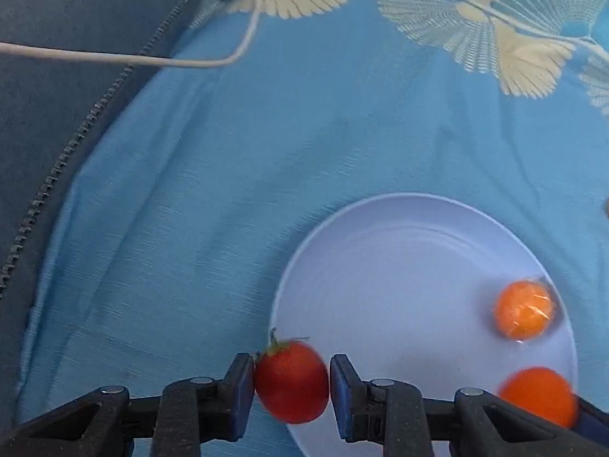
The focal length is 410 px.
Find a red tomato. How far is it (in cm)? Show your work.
Location: (289, 372)
Edge pixels: (283, 421), (301, 342)
Size in pixels = sqrt((301 - 283)^2 + (421 - 342)^2) = 81 px
Actual size: about 2.9 cm
Distance = focal length * actual size / size in pixels = 410 * 2.9 / 81 = 14.7 cm
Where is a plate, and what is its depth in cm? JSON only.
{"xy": [396, 282], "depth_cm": 23.6}
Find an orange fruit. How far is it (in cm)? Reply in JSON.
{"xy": [524, 305], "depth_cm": 21.2}
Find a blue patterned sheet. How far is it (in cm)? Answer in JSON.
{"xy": [527, 94], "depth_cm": 35.1}
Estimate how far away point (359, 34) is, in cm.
35.7
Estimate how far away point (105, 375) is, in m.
0.196
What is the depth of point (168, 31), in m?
0.293
